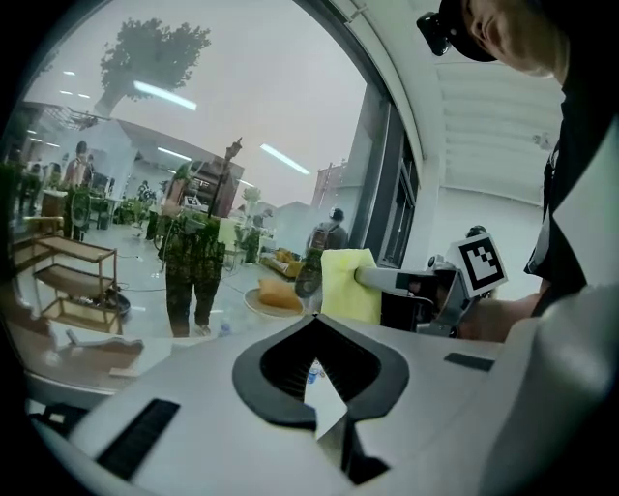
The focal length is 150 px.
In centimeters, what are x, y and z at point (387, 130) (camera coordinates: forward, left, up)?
(91.7, -59.9, 93.2)

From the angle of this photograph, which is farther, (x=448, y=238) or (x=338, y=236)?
(x=448, y=238)

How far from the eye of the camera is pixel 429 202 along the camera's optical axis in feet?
4.741

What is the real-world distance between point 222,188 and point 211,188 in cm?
4.6

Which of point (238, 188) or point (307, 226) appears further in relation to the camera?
point (307, 226)

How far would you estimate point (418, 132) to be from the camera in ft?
3.724

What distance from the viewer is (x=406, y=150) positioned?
1027mm

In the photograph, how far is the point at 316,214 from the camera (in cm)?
87.5

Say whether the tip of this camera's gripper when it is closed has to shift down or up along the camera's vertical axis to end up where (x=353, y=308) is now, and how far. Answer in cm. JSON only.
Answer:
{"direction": "down", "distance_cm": 3.5}

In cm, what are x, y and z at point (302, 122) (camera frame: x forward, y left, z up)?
(67.6, 5.9, 69.5)

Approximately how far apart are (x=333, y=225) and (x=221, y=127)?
2.595ft

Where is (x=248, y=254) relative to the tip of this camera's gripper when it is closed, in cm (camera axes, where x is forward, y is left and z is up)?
(50.8, 29.6, 1.7)

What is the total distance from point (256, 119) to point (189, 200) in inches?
18.69

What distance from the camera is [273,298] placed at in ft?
2.253

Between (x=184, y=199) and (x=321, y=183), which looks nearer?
(x=184, y=199)

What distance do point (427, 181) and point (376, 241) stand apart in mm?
1432

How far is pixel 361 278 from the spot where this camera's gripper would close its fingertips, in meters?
0.109

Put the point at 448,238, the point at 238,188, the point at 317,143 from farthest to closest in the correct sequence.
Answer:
1. the point at 448,238
2. the point at 317,143
3. the point at 238,188

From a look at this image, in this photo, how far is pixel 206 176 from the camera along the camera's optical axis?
1.484ft

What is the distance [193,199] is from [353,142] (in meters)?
1.071

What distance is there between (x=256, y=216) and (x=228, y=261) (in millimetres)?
228

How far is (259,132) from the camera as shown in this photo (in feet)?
1.842

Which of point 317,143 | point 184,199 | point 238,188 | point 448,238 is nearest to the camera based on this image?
point 184,199

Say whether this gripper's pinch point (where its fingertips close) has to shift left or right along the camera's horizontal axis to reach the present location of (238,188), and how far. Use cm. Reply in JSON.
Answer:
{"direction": "left", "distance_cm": 31.8}

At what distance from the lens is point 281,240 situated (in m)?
0.735

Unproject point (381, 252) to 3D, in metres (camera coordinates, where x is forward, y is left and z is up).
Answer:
(0.865, -0.430, -0.038)

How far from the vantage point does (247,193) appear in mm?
575
